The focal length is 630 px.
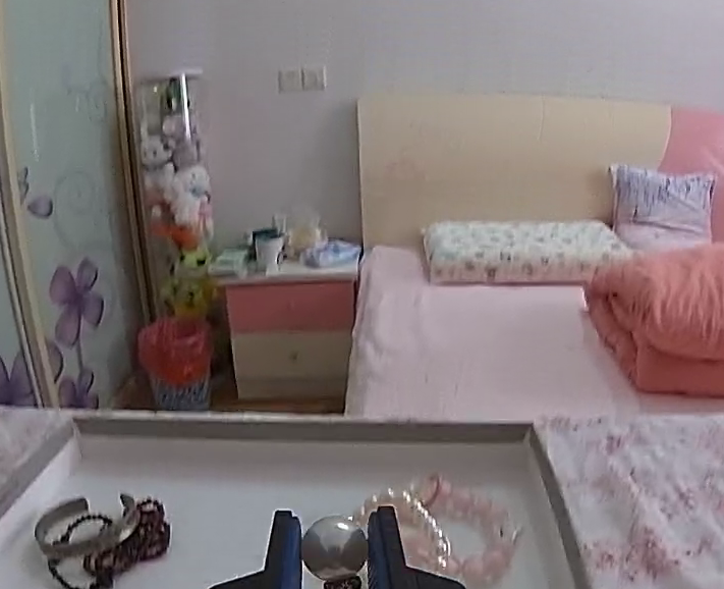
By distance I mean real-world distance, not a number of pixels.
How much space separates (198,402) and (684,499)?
1.931m

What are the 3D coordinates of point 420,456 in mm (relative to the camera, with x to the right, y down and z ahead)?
(38, 103, 396)

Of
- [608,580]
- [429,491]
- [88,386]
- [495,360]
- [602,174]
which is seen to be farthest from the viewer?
[602,174]

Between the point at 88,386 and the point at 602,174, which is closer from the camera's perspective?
the point at 88,386

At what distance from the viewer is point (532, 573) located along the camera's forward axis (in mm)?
295

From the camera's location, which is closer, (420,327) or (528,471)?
(528,471)

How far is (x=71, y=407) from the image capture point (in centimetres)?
179.4

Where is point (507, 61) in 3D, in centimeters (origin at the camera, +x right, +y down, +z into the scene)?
(53.8, -86.9, 217.7)

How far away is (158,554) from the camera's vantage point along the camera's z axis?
31.6 cm

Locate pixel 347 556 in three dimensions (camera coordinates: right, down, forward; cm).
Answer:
(-0.2, 5.0, 11.3)

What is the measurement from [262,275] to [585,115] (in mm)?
1297

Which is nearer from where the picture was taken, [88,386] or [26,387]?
[26,387]

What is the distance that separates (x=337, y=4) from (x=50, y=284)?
1398 mm

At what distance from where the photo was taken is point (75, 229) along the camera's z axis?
188.4 cm

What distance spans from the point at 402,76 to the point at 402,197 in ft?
1.477

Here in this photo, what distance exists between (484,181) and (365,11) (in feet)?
2.505

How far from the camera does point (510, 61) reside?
7.143 feet

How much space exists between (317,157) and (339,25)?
0.507 metres

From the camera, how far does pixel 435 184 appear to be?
7.328 feet

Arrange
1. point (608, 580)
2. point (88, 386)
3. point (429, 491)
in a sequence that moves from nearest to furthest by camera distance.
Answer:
point (608, 580), point (429, 491), point (88, 386)

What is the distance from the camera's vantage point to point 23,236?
155.9cm

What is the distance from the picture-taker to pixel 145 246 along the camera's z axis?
238.1cm

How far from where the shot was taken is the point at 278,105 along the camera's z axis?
2.260m
